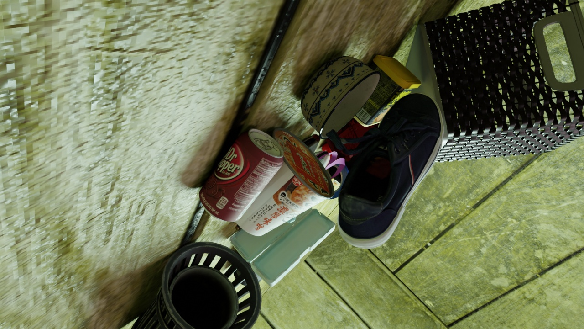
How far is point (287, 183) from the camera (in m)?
0.54
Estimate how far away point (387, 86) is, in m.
0.71
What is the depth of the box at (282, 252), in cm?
88.6
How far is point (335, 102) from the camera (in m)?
0.54
